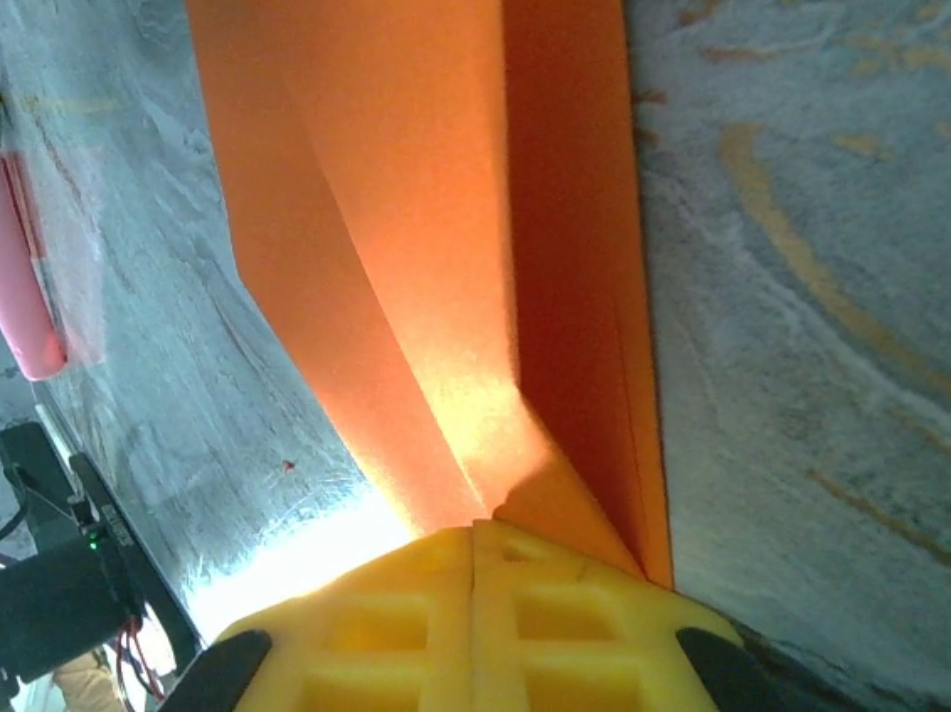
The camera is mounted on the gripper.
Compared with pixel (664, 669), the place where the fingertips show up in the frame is higher.
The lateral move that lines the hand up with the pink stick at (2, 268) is 24.5cm to the left.
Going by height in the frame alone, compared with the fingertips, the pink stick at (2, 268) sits higher.
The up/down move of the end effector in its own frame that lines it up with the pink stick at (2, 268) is 5.5cm down.
